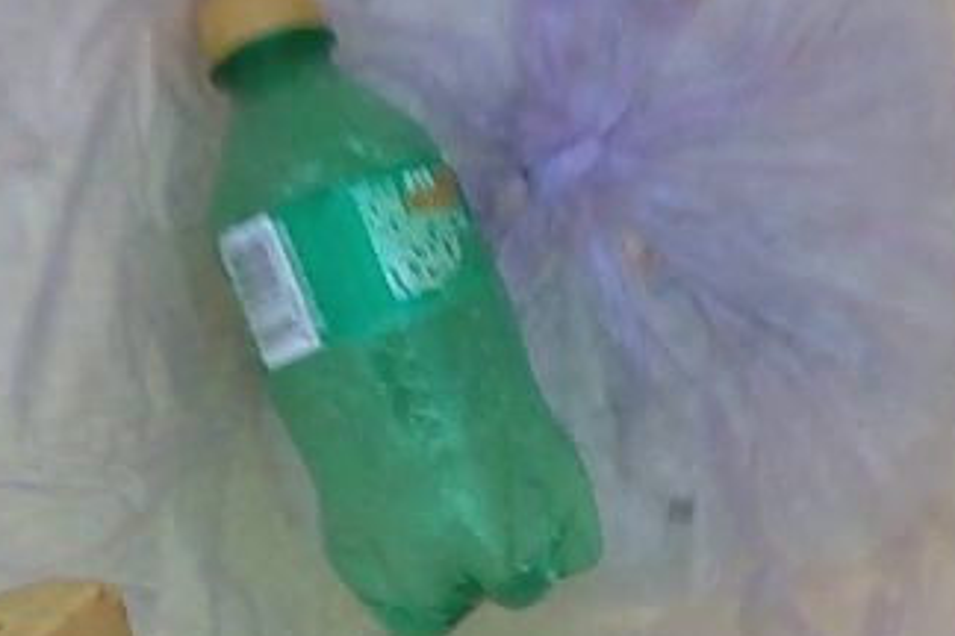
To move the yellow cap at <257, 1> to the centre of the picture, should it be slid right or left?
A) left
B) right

B)

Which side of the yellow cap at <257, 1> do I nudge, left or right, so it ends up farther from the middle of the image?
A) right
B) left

A)

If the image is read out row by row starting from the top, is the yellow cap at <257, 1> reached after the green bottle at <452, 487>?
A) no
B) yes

A)

